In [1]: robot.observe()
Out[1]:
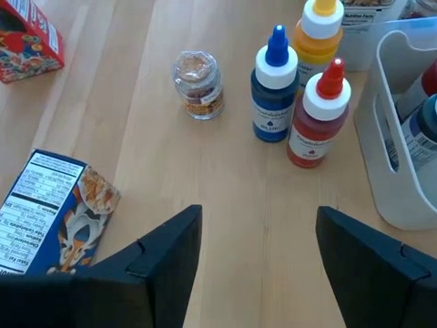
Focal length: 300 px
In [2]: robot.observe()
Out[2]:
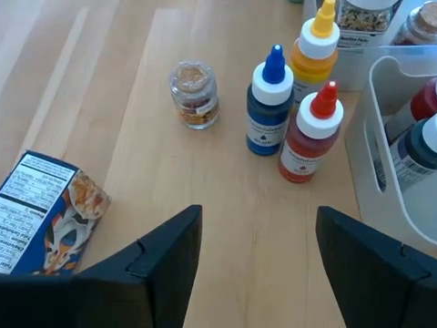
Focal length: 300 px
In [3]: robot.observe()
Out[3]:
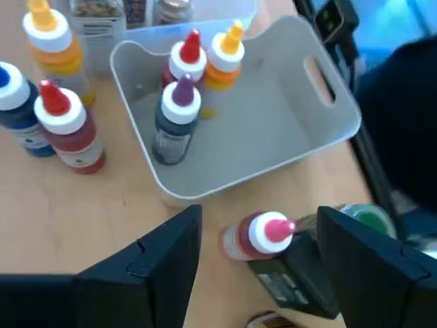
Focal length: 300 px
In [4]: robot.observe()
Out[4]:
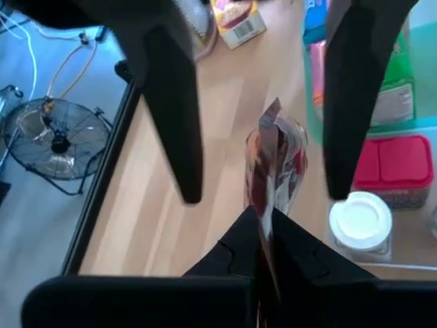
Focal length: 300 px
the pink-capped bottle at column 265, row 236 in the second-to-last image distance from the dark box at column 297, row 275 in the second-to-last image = 4.0 cm
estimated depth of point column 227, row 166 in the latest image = 43.9 cm
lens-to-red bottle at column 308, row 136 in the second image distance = 19.0 cm
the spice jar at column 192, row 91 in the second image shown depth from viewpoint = 24.3 cm
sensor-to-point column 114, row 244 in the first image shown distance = 25.6 cm
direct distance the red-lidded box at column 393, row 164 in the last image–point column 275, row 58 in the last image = 28.9 cm
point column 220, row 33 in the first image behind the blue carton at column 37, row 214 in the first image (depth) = 13.5 cm
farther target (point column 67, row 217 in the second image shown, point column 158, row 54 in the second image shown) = point column 158, row 54 in the second image shown
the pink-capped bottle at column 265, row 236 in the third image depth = 19.6 cm
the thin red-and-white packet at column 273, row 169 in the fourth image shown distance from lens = 10.2 cm
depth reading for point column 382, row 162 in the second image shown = 19.1 cm
